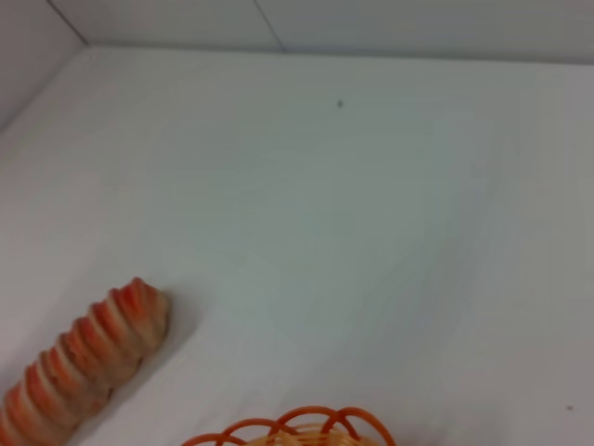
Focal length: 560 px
Operator: Figure out the depth difference between the spot at (x=69, y=282) and the closer spot at (x=410, y=258)
Give it in mm. Just the number.
Robot: 153
Operator: Can you tell how far the spot at (x=230, y=58) is from the camera in mm? Just the number.
Robot: 627
Operator: Camera distance of the spot at (x=302, y=370) in mm? Just the number.
Robot: 344
Operator: How far does the camera sit from the spot at (x=401, y=237) in mm? Just the number.
Robot: 370
Operator: Estimate how far the spot at (x=69, y=282) lies from the spot at (x=302, y=370) in the physical scene. Give it in mm. Just the number.
Robot: 269
Operator: What's the z-distance of the spot at (x=62, y=49) from the camera in mm? Just the number.
Robot: 840
Operator: How far is the spot at (x=126, y=419) from me, looking through this camera in mm? Just the number.
Robot: 385
